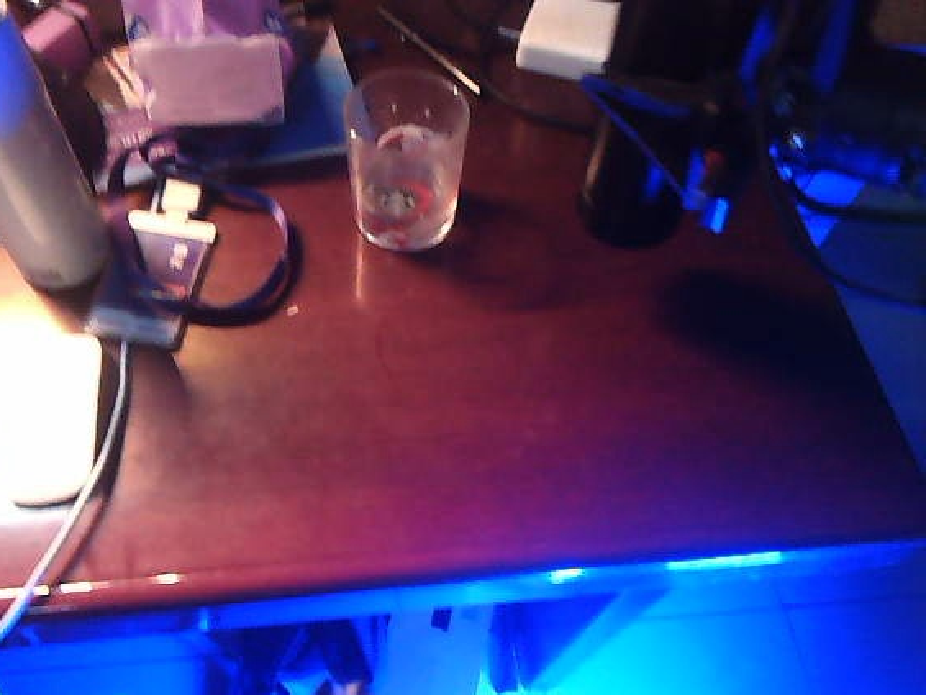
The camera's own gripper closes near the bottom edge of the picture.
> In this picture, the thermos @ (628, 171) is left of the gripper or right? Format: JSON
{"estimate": "right"}
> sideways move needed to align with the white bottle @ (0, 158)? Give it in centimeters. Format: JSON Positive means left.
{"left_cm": 21.8}
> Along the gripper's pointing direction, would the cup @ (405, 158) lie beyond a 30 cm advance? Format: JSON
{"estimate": true}
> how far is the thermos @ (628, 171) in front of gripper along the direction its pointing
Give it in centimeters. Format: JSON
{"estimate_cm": 35.7}
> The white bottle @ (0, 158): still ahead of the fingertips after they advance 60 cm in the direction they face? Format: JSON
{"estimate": false}
